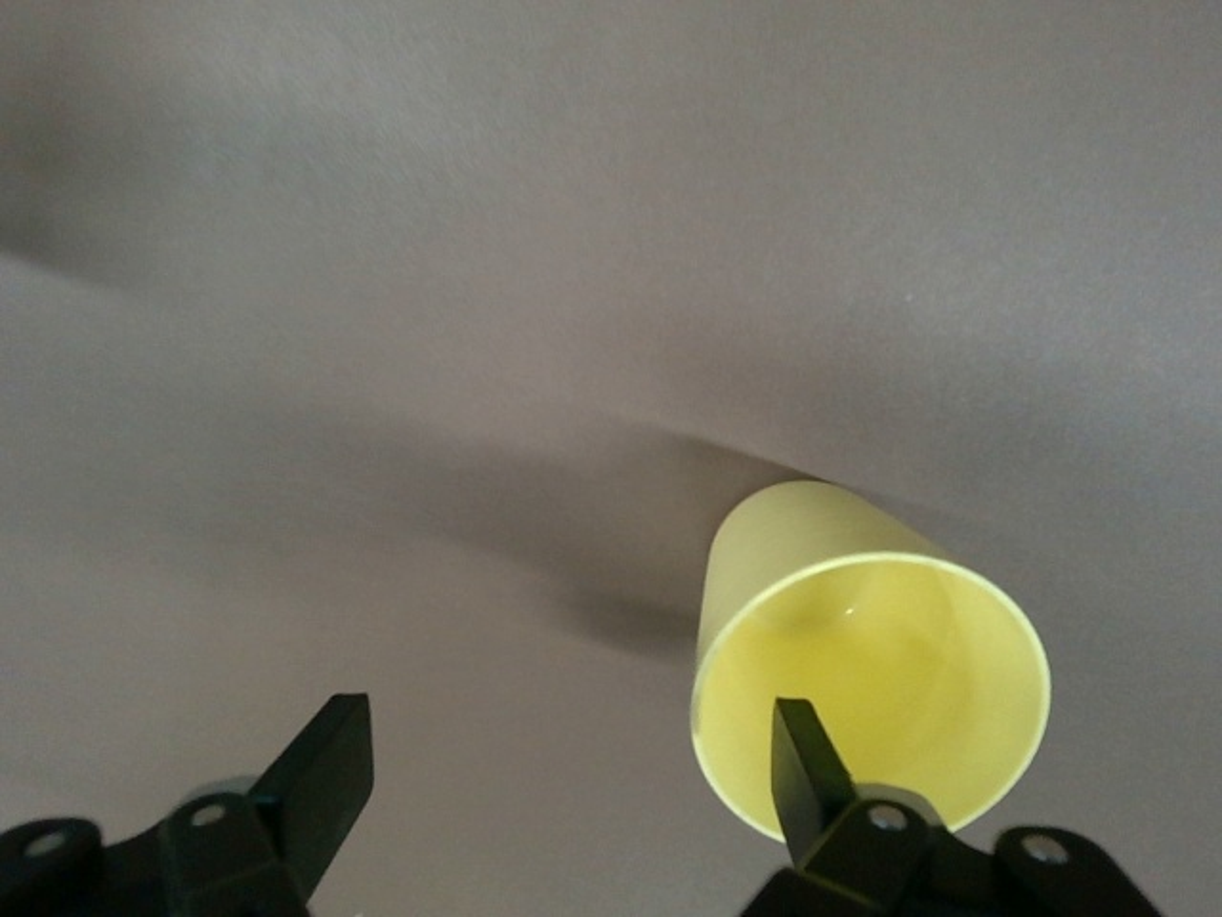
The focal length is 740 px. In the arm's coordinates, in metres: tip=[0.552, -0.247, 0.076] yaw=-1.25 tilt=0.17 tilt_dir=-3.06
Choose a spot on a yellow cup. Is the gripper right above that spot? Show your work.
Yellow cup: at (837, 610)
Going straight down, the gripper lands at: (595, 593)
Offset right in the picture ≈ 0.077 m
Offset up in the picture ≈ -0.005 m
Picture right, in the arm's axes = (cos(yaw), sin(yaw)) = (cos(-1.25), sin(-1.25)) = (0.315, -0.949)
Picture up, in the arm's axes = (-sin(yaw), cos(yaw)) = (0.949, 0.315)
Move = offset right * picture right + offset up * picture up = 0.077 * (0.315, -0.949) + (-0.005) * (0.949, 0.315) = (0.020, -0.075) m
Target = tip + move = (0.552, -0.247) + (0.020, -0.075) = (0.572, -0.322) m
Length of the move = sqrt(0.020^2 + (-0.075)^2) = 0.078 m
Lined up (within 0.02 m)? 0.078 >= 0.02, so no
